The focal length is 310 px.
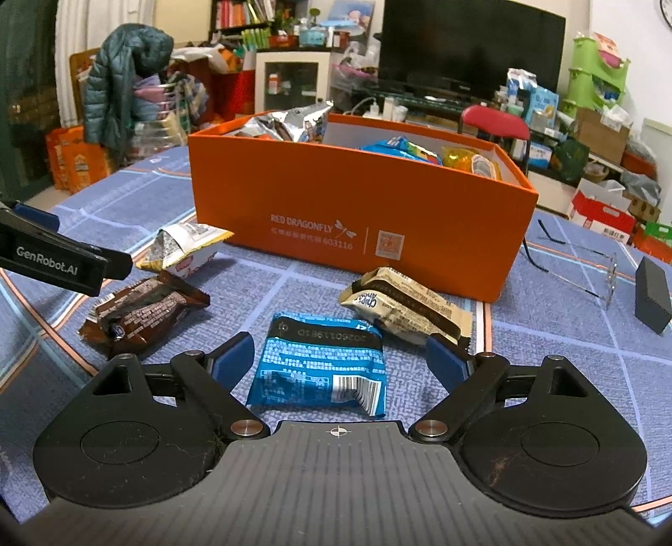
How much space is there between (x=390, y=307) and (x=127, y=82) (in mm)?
1462

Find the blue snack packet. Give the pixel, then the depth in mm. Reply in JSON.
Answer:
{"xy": [319, 366], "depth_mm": 160}

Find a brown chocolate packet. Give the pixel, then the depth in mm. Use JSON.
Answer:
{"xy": [143, 313], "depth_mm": 171}

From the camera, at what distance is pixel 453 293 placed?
25.2cm

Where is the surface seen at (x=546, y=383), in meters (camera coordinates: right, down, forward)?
(0.054, 0.032, 0.067)

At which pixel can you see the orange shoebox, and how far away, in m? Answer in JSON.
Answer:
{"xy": [361, 219], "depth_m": 0.236}

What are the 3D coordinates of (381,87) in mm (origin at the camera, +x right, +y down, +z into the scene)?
(212, -963, 1525)

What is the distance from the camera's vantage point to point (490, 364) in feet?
0.278

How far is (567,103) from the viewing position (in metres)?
1.315

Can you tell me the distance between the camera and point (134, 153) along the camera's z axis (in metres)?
1.223

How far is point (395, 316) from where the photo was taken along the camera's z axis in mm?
194

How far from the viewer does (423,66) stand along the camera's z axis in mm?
1468

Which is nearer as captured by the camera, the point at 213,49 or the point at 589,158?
the point at 589,158

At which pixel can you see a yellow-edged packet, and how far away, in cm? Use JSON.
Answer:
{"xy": [185, 248], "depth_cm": 22.8}

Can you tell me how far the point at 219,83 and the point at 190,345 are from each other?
1.832 meters

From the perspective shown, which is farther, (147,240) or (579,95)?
(579,95)

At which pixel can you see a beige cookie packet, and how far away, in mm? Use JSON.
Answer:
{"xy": [399, 309], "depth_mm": 196}

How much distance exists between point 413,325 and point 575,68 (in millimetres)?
2004

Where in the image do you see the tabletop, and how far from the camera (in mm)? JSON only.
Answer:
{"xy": [591, 344], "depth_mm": 211}

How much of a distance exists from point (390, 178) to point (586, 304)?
0.253 meters

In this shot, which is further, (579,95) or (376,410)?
(579,95)

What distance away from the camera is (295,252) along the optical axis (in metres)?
0.270

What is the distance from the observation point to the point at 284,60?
1.502 meters
